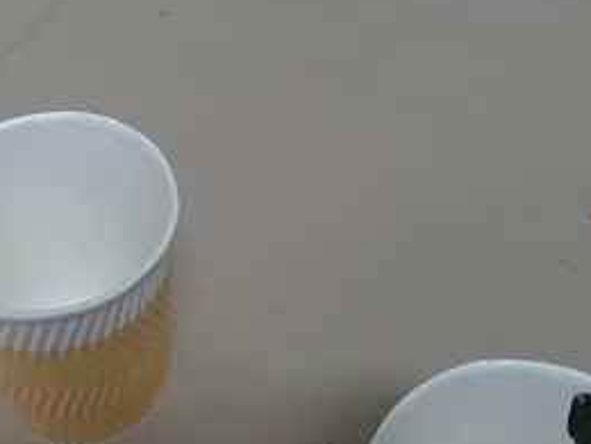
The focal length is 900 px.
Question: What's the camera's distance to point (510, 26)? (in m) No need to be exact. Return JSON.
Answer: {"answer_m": 0.42}

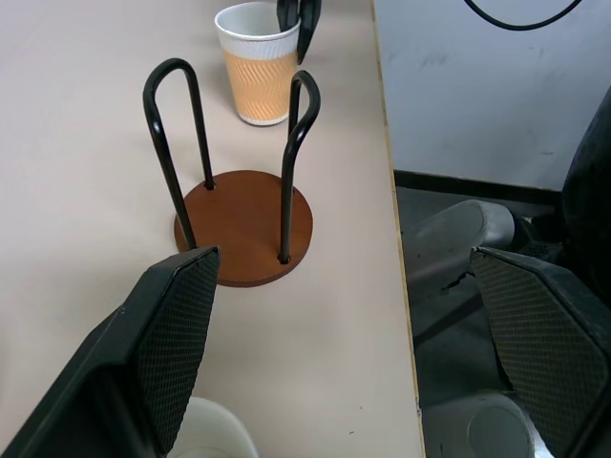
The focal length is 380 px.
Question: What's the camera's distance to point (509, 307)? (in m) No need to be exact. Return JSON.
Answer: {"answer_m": 0.09}

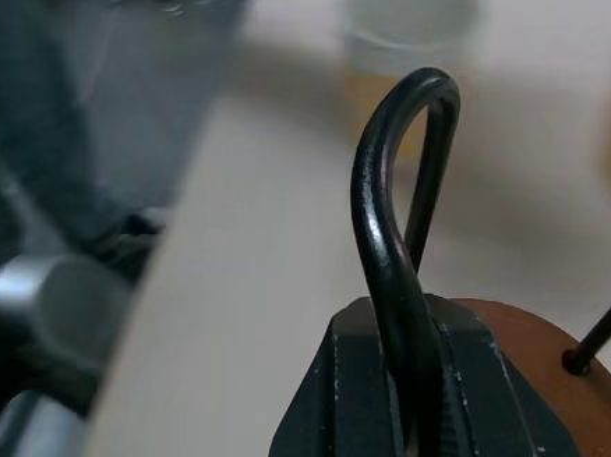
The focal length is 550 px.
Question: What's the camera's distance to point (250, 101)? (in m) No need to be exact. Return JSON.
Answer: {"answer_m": 0.37}

